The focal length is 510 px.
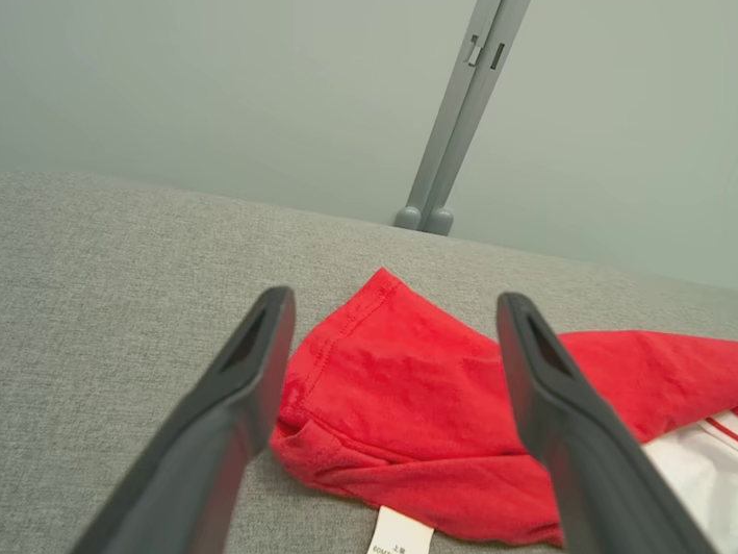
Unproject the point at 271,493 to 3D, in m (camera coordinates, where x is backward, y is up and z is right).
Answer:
(-0.203, -0.088, -0.040)

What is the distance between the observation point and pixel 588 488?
67mm

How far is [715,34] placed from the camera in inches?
27.45

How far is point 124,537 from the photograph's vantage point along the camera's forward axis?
0.197 feet

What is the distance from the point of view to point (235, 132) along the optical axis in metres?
0.611

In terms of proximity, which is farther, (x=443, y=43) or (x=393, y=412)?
(x=443, y=43)

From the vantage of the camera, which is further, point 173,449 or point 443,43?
point 443,43

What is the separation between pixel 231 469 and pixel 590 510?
0.053 metres

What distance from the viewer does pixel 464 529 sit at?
0.208 meters

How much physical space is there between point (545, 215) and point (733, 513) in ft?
2.112

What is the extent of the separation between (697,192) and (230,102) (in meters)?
0.753

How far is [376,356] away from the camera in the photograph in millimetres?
270

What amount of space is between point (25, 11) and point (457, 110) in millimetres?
482

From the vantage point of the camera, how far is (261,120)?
61.1 cm

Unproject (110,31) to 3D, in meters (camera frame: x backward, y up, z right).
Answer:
(-0.522, 0.245, -0.257)

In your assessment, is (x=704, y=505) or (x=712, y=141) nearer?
(x=704, y=505)

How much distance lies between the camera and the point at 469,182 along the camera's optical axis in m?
0.764

